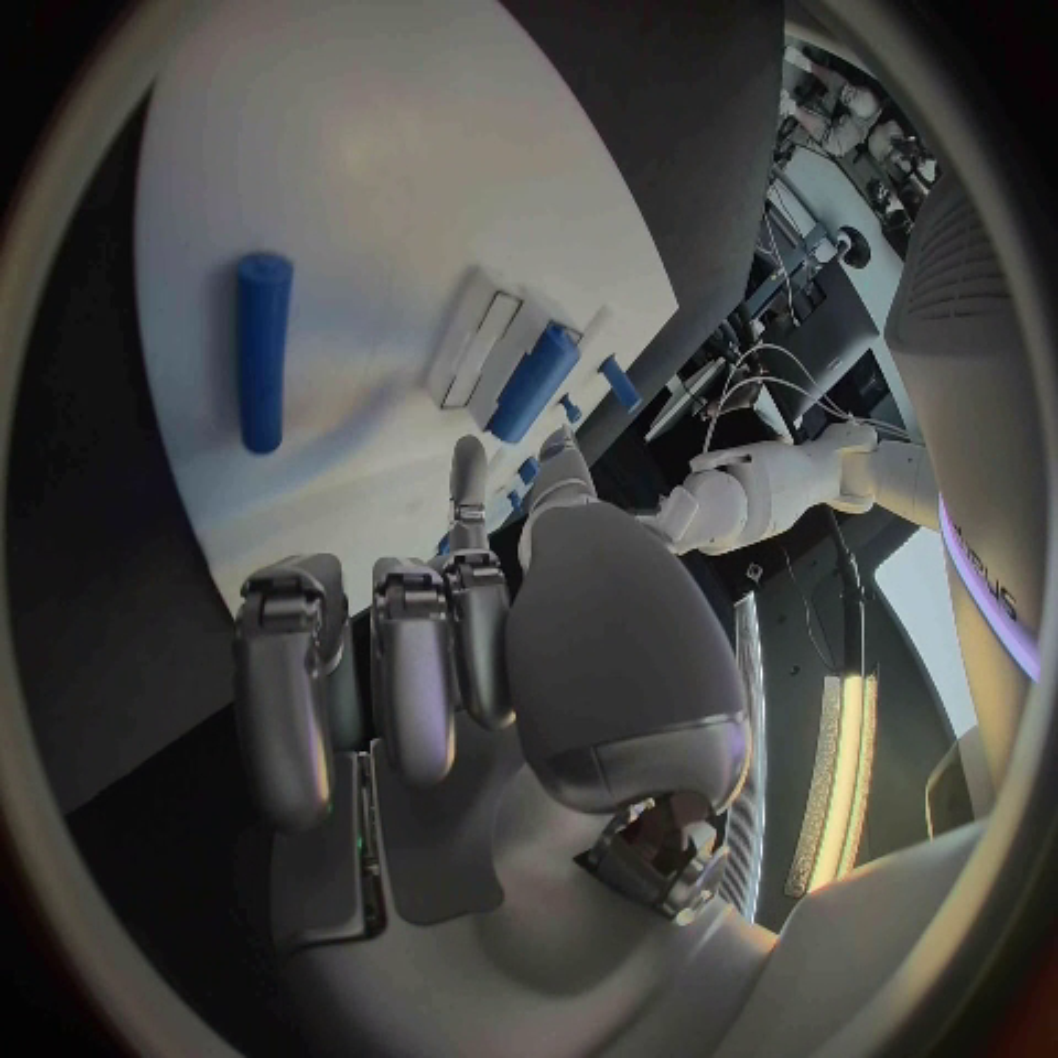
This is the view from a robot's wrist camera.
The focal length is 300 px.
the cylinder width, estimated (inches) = 0.9
